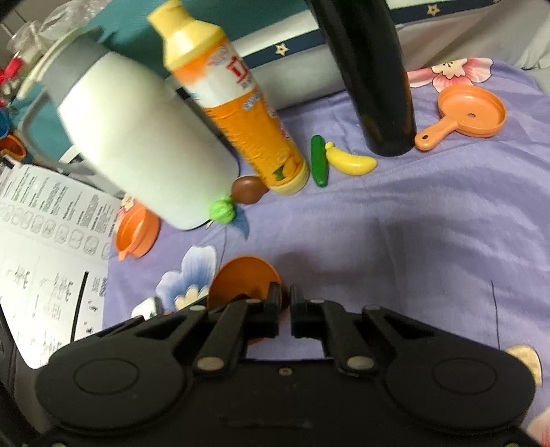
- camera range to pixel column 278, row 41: 25 centimetres.
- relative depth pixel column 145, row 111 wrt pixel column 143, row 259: -16 centimetres.
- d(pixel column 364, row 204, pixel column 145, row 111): 25 centimetres.
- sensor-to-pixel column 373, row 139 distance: 26 centimetres.
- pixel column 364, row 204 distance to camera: 25 centimetres.
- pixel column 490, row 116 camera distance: 21 centimetres.
